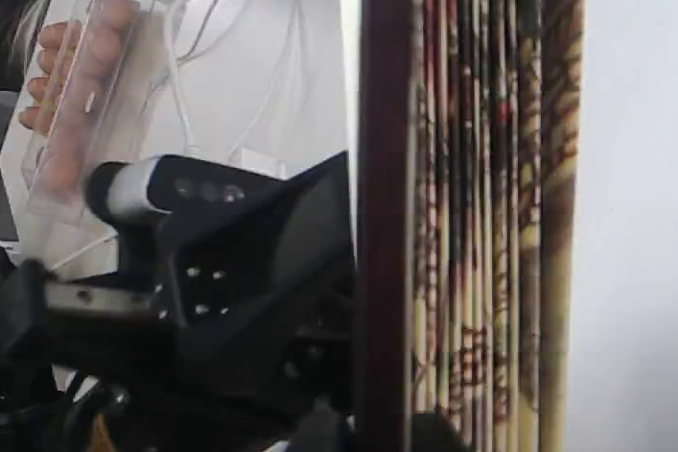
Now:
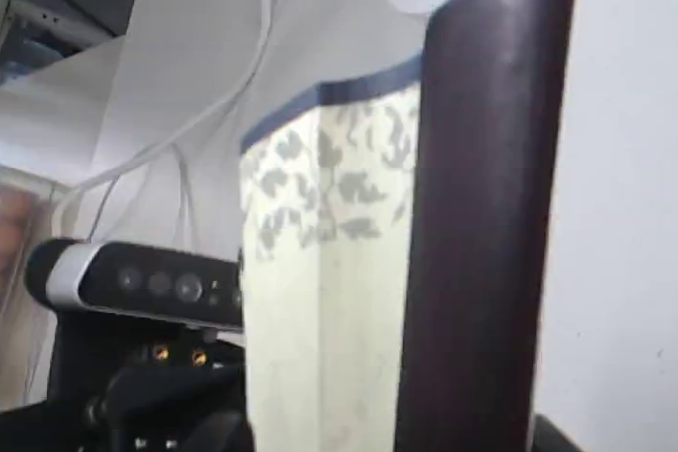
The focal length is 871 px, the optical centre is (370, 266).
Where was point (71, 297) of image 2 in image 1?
moved
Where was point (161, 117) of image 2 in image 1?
out of view
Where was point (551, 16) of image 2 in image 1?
moved
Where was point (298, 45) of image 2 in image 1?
out of view
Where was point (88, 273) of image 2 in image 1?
moved
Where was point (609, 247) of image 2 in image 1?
out of view
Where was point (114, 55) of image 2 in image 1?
out of view
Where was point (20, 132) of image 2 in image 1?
out of view
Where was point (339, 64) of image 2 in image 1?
out of view
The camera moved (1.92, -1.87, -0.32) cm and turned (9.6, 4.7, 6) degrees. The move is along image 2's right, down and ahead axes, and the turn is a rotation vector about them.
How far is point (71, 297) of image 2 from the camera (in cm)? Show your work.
Match in image 1: it moved, so can't triangulate
Depth ≈ 27.0 cm
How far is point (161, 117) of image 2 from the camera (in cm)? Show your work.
Match in image 1: out of view, so can't triangulate
Depth ≈ 83.3 cm
